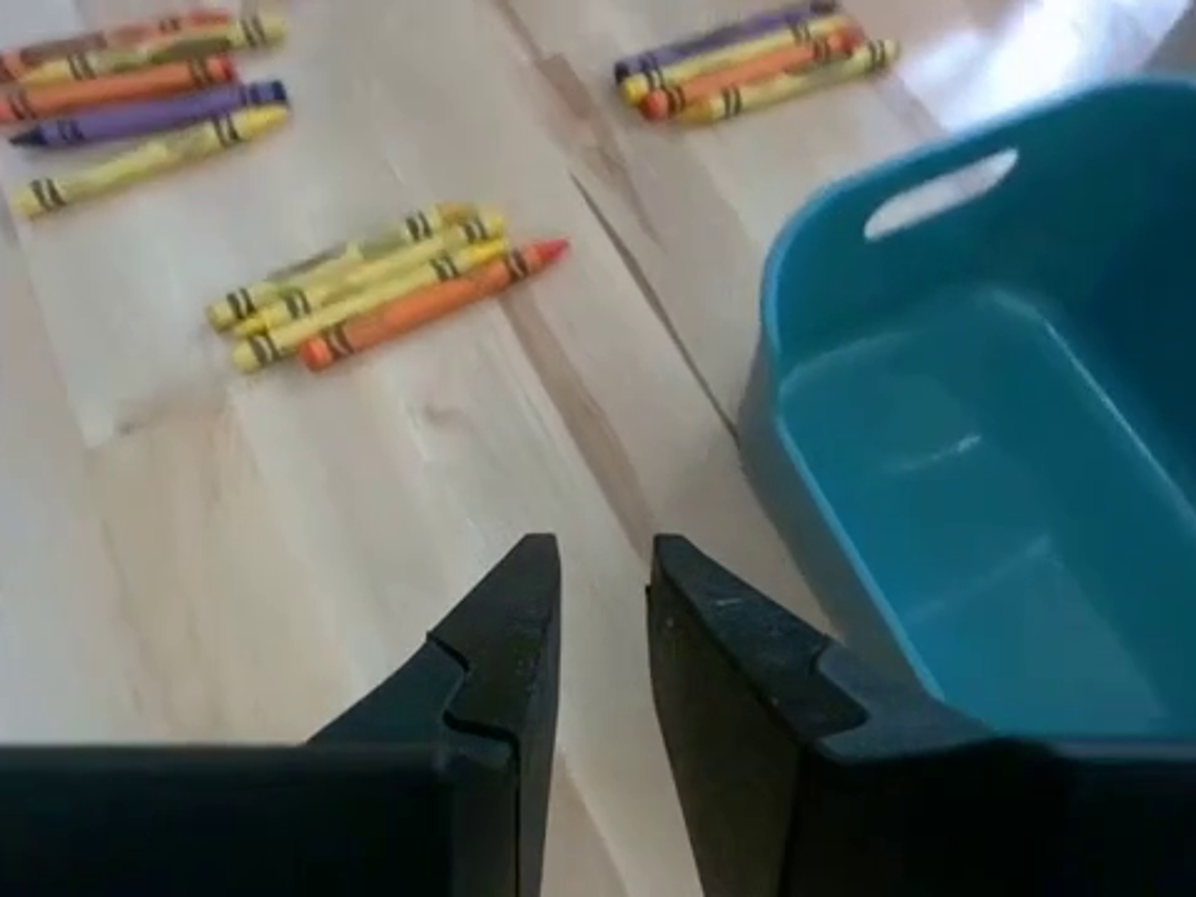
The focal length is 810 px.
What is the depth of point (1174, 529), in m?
0.234
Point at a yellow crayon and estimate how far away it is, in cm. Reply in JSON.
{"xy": [260, 350], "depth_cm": 24.5}
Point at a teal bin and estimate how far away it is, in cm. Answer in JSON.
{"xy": [1040, 419], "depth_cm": 24.5}
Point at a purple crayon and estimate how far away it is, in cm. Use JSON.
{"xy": [150, 115], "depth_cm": 27.4}
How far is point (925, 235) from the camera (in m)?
0.218
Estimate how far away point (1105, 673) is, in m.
0.221
